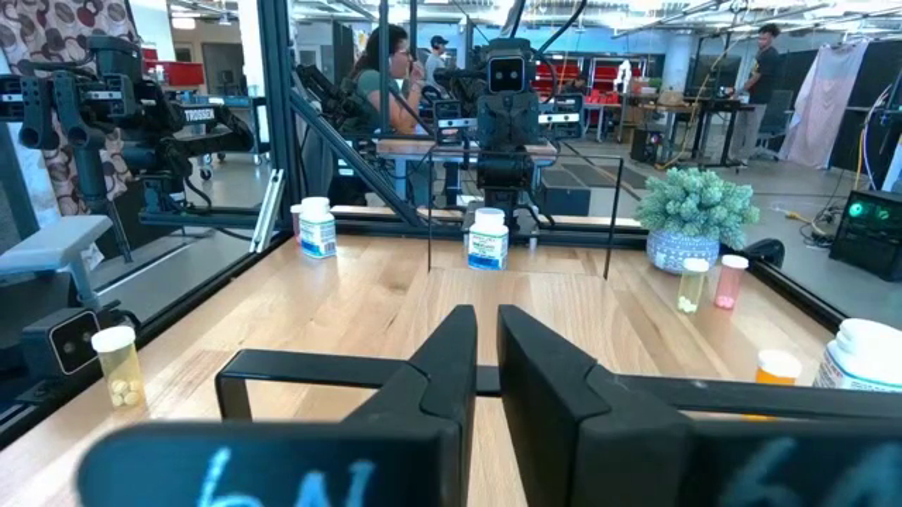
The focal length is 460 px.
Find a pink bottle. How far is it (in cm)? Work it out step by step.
Position in the image: (734, 265)
Endpoints: (726, 309), (736, 255)
Apparent span = √((736 − 726)² + (309 − 255)²) = 55 px
True span ≈ 6.7 cm
Depth = focal length × true span ÷ apparent span = 460 × 6.7 ÷ 55 = 56.0 cm
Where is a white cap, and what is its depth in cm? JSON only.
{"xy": [110, 338], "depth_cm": 34.4}
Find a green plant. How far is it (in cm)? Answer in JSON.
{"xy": [696, 204], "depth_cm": 59.7}
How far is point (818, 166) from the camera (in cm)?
399.8
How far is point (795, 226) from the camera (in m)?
3.692
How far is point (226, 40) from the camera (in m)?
3.663
